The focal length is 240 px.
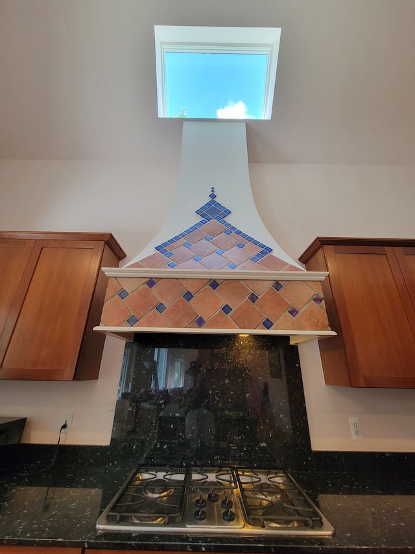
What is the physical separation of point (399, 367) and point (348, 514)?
27.6 inches

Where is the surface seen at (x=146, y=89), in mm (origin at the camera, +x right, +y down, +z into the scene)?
(-454, -1388, 1763)

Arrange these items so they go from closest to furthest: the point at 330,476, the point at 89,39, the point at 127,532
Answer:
1. the point at 127,532
2. the point at 330,476
3. the point at 89,39

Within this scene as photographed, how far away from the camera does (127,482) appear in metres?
1.12

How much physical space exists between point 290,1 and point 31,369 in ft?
8.42

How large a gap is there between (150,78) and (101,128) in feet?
1.86

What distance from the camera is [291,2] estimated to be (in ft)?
4.70

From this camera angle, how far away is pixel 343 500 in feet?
3.43

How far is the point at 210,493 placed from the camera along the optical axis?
1035 millimetres

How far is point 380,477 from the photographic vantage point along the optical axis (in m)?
1.28

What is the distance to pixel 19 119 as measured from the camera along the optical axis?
74.6 inches

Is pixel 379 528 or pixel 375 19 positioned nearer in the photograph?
pixel 379 528

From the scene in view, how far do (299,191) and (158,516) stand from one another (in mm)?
2234

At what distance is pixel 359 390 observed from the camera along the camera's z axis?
149 centimetres

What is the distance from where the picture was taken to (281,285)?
42.6 inches

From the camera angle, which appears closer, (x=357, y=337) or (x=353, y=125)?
(x=357, y=337)

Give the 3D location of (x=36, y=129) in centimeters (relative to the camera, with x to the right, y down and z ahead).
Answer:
(-141, -121, 196)

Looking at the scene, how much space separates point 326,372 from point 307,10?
7.27 feet

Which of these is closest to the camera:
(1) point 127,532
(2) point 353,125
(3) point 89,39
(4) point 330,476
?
(1) point 127,532

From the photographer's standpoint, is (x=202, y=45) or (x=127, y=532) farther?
(x=202, y=45)

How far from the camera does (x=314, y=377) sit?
4.95 ft

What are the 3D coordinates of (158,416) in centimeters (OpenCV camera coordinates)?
(-29, 82, 139)

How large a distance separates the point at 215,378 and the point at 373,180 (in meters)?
2.17
